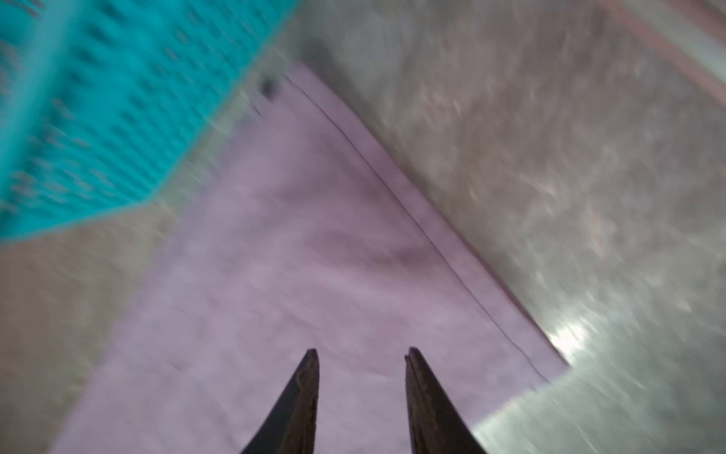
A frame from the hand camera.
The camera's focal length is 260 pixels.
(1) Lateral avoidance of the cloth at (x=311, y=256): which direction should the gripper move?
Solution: right
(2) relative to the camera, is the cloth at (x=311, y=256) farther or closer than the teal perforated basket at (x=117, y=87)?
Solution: farther
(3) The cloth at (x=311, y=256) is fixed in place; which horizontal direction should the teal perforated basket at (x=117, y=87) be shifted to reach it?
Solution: right
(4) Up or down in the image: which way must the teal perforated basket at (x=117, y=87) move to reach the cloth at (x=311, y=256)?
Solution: down
